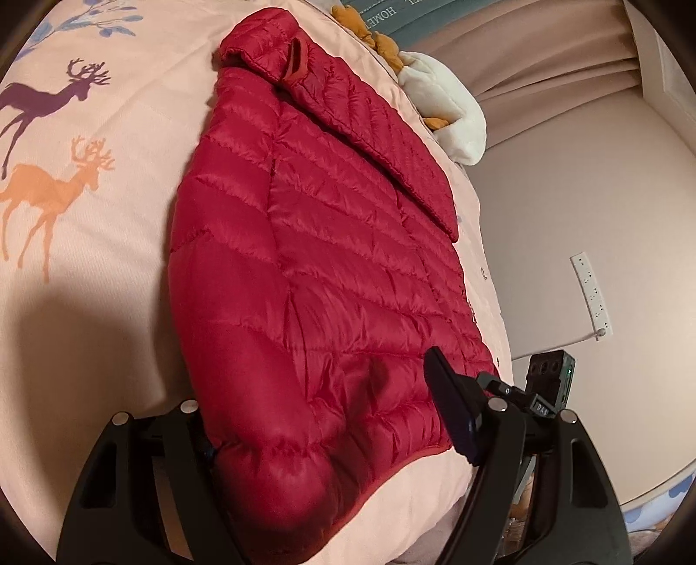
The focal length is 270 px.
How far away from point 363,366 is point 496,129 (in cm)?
180.7

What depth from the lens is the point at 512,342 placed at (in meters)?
1.086

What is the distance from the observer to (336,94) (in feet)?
0.755

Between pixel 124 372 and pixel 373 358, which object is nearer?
pixel 124 372

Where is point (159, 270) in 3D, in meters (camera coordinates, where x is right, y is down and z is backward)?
(-0.077, -0.006, -0.091)

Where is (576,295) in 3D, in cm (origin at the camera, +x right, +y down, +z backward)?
(107.2, 5.0, -91.2)

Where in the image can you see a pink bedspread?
[95, 260]

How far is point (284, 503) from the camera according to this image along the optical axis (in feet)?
0.200

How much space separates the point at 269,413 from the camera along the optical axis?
0.075 m

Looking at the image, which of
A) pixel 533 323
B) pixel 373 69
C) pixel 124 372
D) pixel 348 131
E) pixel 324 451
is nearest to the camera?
pixel 124 372

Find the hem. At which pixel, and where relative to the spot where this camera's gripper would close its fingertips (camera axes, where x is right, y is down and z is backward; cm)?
[412,452], offset (3.7, 6.0, 0.3)

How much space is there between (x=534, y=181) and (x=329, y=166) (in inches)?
62.05

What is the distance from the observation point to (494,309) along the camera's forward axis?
672mm

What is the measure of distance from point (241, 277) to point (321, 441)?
0.072m

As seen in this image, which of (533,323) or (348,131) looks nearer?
(348,131)

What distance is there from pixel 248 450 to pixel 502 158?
1871 millimetres

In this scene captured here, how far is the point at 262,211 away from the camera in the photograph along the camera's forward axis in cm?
12.9

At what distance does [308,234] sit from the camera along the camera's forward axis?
153 mm

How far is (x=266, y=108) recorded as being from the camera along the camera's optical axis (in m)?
0.159

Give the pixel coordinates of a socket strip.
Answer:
(591, 295)
